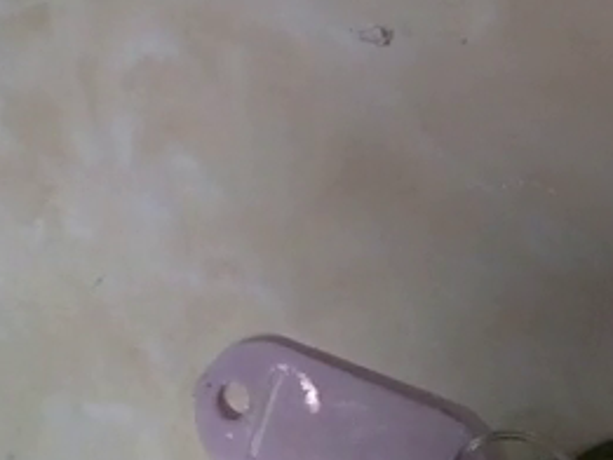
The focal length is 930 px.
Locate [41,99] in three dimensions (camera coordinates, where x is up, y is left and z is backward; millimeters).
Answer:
(23, 46, -167)

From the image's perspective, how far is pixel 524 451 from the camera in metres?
0.131

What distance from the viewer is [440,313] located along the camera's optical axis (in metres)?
0.137

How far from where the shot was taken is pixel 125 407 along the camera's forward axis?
0.158m

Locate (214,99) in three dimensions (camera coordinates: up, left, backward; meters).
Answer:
(0.021, 0.015, -0.153)

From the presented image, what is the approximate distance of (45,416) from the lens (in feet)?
0.538

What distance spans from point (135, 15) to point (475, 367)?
0.082 metres

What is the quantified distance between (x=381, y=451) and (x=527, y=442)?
0.022 meters

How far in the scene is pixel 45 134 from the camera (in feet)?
0.545

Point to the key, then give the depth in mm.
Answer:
(346,447), 141 mm

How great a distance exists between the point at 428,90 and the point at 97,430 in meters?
0.078

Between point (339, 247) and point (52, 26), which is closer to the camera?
point (339, 247)

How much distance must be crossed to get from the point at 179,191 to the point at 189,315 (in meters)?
0.020

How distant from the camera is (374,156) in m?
0.141

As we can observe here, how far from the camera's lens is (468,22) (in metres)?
0.136

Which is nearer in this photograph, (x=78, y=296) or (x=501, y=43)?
(x=501, y=43)

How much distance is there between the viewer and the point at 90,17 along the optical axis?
16.3 cm
